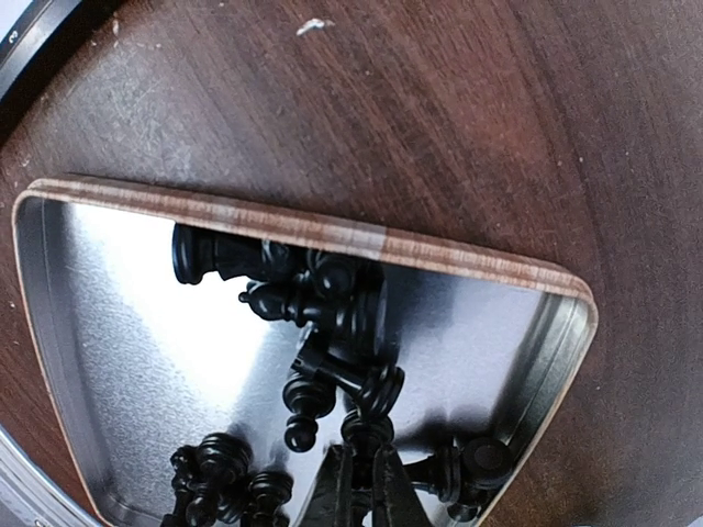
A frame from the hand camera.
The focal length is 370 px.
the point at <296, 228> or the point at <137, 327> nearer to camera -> The point at <296, 228> is in front.
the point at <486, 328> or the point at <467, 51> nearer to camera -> The point at <467, 51> is in front.
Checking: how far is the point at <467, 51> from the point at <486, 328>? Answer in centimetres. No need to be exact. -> roughly 7 centimetres
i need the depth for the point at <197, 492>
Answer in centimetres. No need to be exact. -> 10 centimetres.
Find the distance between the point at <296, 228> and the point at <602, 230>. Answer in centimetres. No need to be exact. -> Somewhere around 8 centimetres.
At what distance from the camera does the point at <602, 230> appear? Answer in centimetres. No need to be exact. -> Maybe 9 centimetres.
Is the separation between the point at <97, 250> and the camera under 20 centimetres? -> yes
